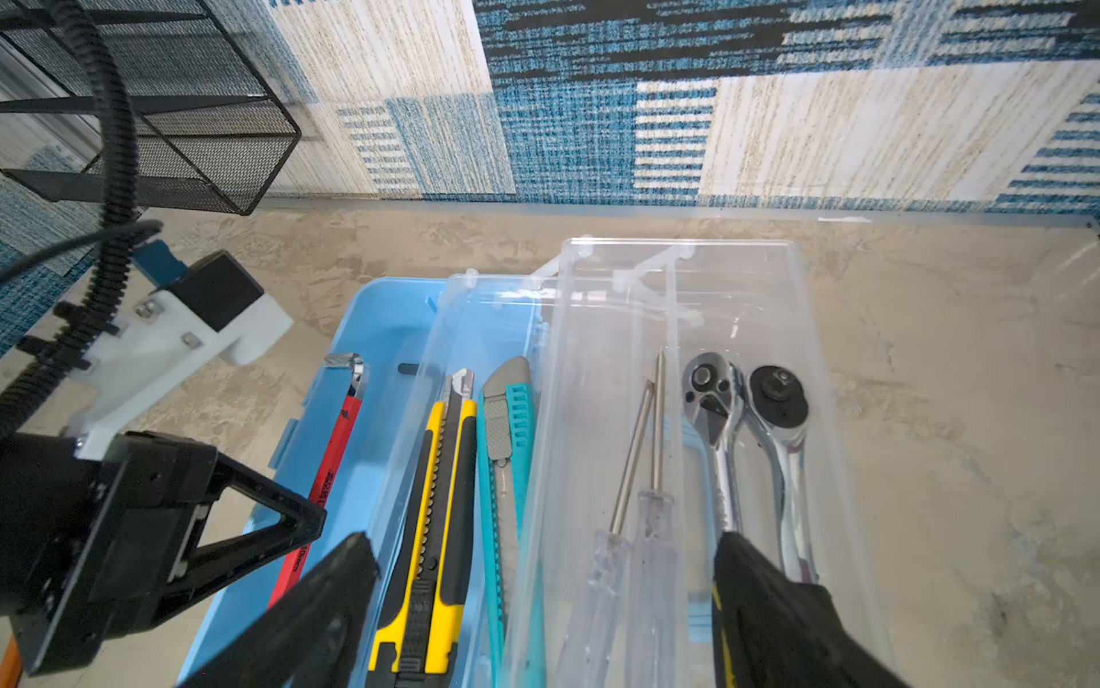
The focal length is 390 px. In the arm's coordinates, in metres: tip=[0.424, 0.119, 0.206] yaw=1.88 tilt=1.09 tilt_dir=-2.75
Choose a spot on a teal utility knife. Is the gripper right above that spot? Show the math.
Teal utility knife: at (506, 409)
Going straight down, the gripper lands at: (571, 587)
Error right in the picture ≈ -0.035 m
Error up in the picture ≈ 0.085 m
Picture right, in the arm's axes = (cos(yaw), sin(yaw)) = (cos(1.88), sin(1.88)) = (-0.304, 0.953)
Picture up, in the arm's axes = (-sin(yaw), cos(yaw)) = (-0.953, -0.304)
Move = error right · picture right + error up · picture up = -0.035 · (-0.304, 0.953) + 0.085 · (-0.953, -0.304) = (-0.070, -0.059) m
New position = tip + move = (0.424, 0.119) + (-0.070, -0.059) = (0.354, 0.060) m
Length of the move = √((-0.070)² + (-0.059)²) = 0.092 m
Lined up (within 0.02 m)? 0.092 ≥ 0.02, so no
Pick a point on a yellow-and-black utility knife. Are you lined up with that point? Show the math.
Yellow-and-black utility knife: at (414, 648)
Going straight down, the gripper lands at: (571, 587)
Error right in the picture ≈ -0.072 m
Error up in the picture ≈ -0.018 m
Picture right, in the arm's axes = (cos(yaw), sin(yaw)) = (cos(1.88), sin(1.88)) = (-0.304, 0.953)
Picture up, in the arm's axes = (-sin(yaw), cos(yaw)) = (-0.953, -0.304)
Move = error right · picture right + error up · picture up = -0.072 · (-0.304, 0.953) + (-0.018) · (-0.953, -0.304) = (0.039, -0.063) m
New position = tip + move = (0.424, 0.119) + (0.039, -0.063) = (0.463, 0.056) m
Length of the move = √(0.039² + (-0.063)²) = 0.074 m
Lined up (within 0.02 m)? 0.074 ≥ 0.02, so no
